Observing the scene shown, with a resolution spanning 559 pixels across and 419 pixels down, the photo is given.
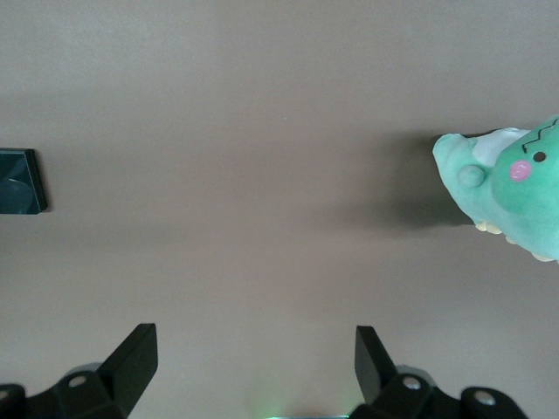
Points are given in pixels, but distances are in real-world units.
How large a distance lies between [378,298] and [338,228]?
0.13m

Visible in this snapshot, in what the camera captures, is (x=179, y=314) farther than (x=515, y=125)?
Yes

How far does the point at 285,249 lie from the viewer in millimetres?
471

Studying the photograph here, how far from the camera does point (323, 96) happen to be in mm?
394

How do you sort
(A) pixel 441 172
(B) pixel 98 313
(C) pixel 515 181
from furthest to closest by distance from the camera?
(B) pixel 98 313 > (A) pixel 441 172 > (C) pixel 515 181

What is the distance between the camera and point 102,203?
17.50 inches

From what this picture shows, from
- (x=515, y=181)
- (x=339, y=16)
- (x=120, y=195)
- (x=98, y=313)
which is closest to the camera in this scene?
(x=515, y=181)

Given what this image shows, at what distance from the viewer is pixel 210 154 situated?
42.0 cm

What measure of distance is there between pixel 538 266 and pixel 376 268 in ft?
0.77

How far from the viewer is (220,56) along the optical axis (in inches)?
14.87

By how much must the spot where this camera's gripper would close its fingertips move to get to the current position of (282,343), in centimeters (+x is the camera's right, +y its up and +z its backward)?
(1.2, -15.1, -37.2)

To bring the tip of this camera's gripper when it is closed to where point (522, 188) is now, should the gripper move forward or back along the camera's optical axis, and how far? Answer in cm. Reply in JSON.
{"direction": "forward", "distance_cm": 11.6}

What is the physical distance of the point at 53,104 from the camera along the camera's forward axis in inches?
15.63

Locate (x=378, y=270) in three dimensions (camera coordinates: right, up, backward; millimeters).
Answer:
(139, -85, -484)

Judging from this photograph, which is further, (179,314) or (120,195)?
(179,314)

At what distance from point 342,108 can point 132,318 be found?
0.43m

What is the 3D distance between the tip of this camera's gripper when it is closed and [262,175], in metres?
0.29

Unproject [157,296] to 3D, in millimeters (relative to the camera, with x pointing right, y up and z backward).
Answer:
(-184, -127, -500)

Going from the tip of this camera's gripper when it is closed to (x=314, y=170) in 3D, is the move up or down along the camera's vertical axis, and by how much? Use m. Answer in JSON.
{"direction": "up", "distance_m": 0.111}

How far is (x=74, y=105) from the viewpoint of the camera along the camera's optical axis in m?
0.40

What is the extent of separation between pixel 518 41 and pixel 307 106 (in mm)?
243

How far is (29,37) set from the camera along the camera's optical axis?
37.0cm

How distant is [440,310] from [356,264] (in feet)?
0.52

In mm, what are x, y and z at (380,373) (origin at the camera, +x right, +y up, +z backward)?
(33, -55, -113)

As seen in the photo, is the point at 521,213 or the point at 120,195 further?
the point at 120,195

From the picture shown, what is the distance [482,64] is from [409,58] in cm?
8.5

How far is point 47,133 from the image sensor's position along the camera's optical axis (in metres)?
0.41
